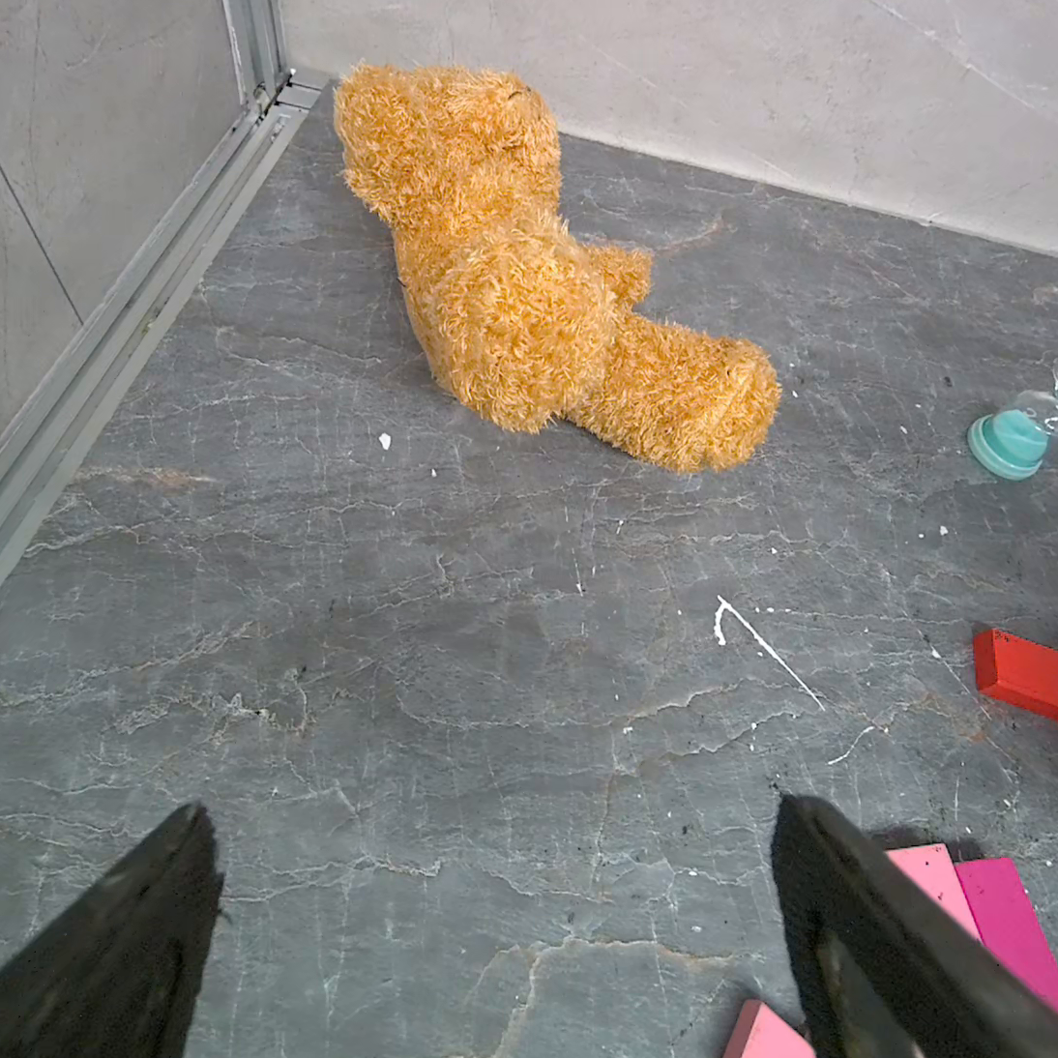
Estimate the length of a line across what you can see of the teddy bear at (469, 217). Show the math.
Real span ≈ 24.2 cm
Opposite edges: (346, 77), (692, 471)
Span in the image = √((692 - 346)² + (471 - 77)²) = 524 px
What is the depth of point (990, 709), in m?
0.325
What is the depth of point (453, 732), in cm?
29.1
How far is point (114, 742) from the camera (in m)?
0.274
